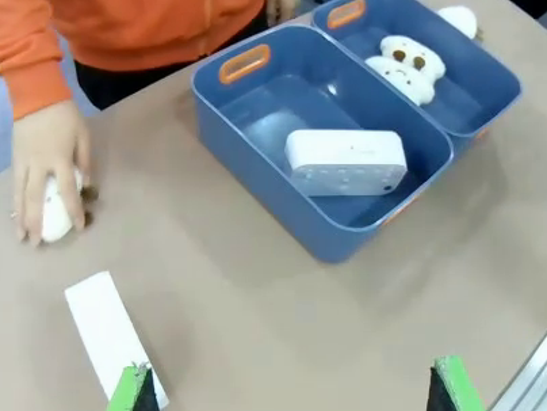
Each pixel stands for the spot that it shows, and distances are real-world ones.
Quick check: how far is the point at 264,395 from the point at 85,396?
Around 183 millimeters

Quick check: how far is the point at 370,308 from the point at 328,299?
Around 49 millimeters

Quick check: how far is the point at 126,224 from the point at 381,202?
Around 306 millimeters

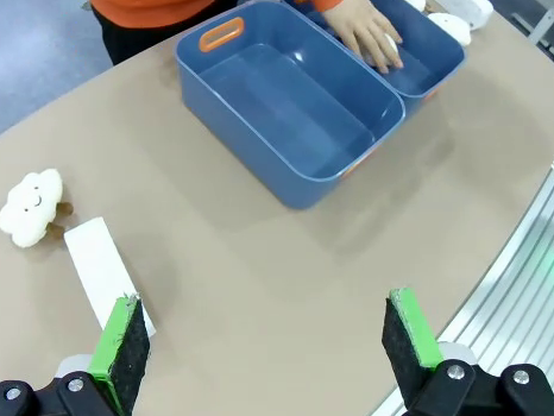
Quick check: how far is the point at 478,314 from the point at 332,388?
Around 379 millimeters

Quick check: how far is the point at 96,208 from the point at 498,18?
Around 954 millimeters

Quick check: how far is the point at 71,273 from the point at 518,75?
Around 894 millimeters

